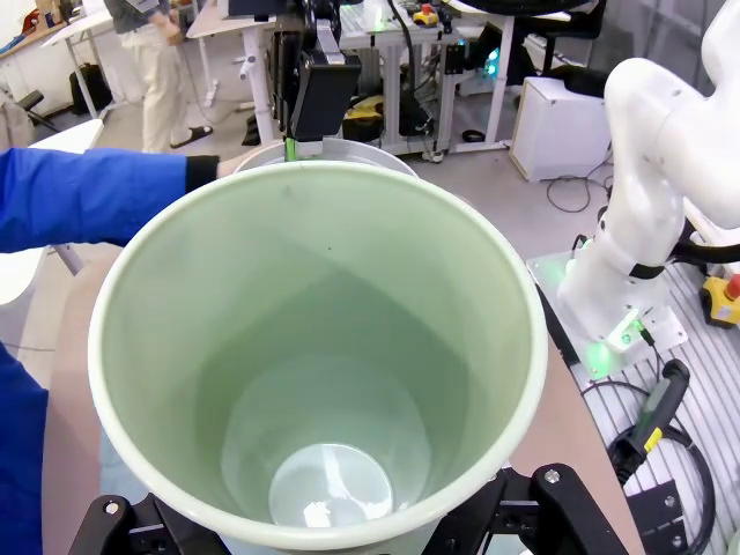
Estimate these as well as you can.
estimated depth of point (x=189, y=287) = 4.4 inches.
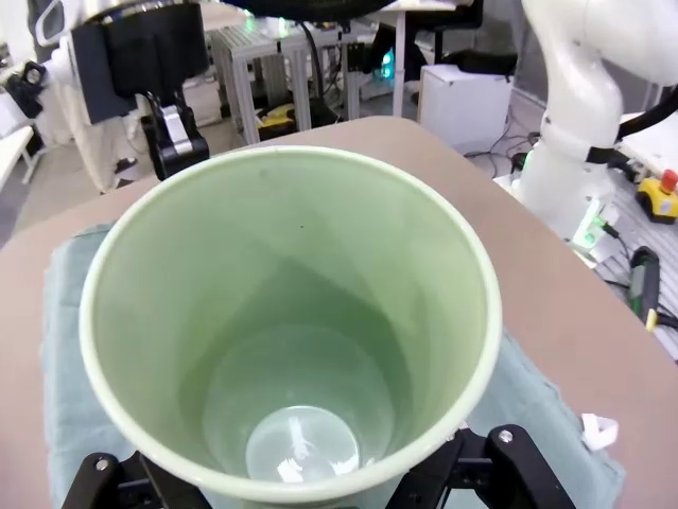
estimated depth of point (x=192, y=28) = 7.7 inches.
